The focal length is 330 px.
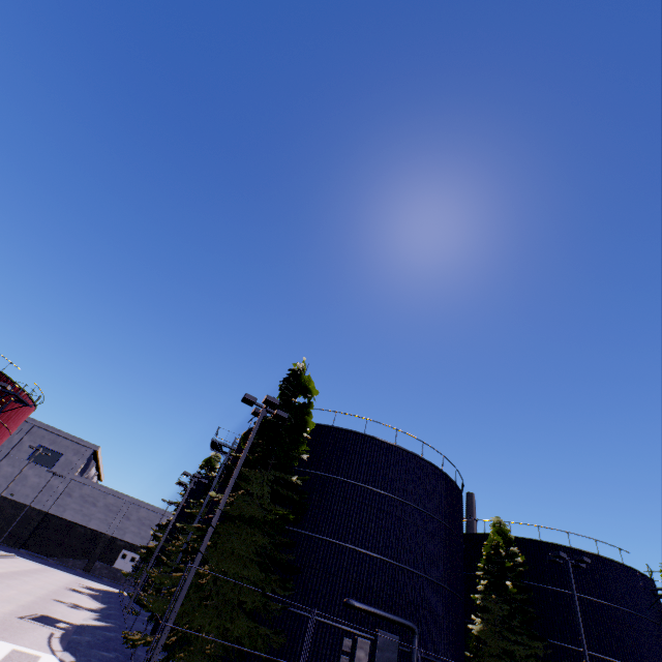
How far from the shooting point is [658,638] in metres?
23.4

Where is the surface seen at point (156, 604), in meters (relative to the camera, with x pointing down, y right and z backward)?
(9.66, -6.15, -11.69)

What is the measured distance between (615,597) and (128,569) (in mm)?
65748

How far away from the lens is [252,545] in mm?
14406

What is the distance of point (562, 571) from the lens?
25016mm

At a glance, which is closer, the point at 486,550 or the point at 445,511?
the point at 445,511

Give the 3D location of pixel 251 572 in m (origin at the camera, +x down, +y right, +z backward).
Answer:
(9.57, -3.14, -13.12)

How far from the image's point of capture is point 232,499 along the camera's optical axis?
50.8ft

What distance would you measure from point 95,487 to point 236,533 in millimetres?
55476

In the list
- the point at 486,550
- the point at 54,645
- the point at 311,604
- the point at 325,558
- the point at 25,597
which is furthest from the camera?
the point at 486,550

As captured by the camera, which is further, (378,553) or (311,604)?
(378,553)

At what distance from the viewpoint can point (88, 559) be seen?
174 feet

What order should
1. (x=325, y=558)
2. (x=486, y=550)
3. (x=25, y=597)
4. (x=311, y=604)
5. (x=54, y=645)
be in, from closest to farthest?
(x=54, y=645), (x=311, y=604), (x=325, y=558), (x=25, y=597), (x=486, y=550)

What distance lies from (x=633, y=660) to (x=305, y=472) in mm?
25418

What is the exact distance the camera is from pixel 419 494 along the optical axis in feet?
65.3

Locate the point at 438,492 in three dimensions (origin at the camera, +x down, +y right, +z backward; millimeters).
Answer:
(10217, 6757, -20891)

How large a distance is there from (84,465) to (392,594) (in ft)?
212

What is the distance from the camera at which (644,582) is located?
25.7 m

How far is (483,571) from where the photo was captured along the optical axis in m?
21.9

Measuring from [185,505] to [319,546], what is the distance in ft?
92.5

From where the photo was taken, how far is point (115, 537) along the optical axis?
54.2 meters

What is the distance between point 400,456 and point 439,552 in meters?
5.44
